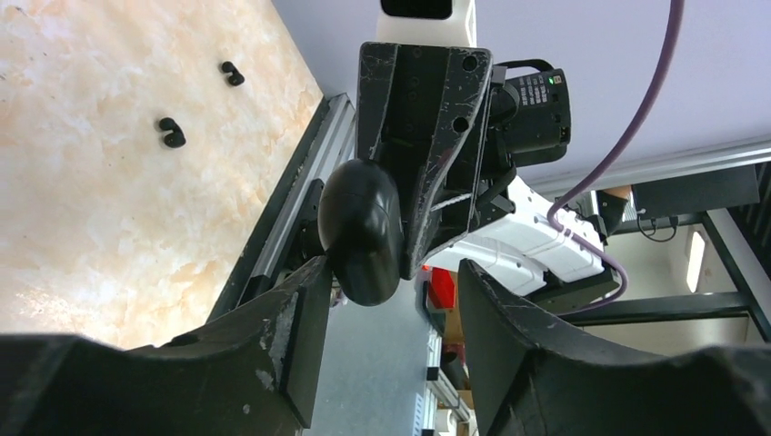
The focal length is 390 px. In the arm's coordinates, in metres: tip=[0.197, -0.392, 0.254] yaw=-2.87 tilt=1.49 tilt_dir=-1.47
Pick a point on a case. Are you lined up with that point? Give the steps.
Case: at (361, 232)
Spot straight below the gripper: (39, 331)
Offset right in the image: about -0.024 m (measured parallel to the ground, though from here the point appears right of the landing spot)
Offset up in the image: about 0.004 m
Image right, in the arm's axes = (cos(yaw), sin(yaw)) = (cos(-2.87), sin(-2.87)) = (-0.963, -0.268)
Image up, in the arm's axes = (-sin(yaw), cos(yaw)) = (0.268, -0.963)
Move = offset right * image right + offset up * image up = -0.024 * (-0.963, -0.268) + 0.004 * (0.268, -0.963) = (0.024, 0.003) m
Goal = tip + move = (0.197, -0.392) + (0.024, 0.003) = (0.221, -0.389) m
Length of the move = sqrt(0.024^2 + 0.003^2) = 0.024 m
Lined up (within 0.02 m)? 0.024 >= 0.02, so no
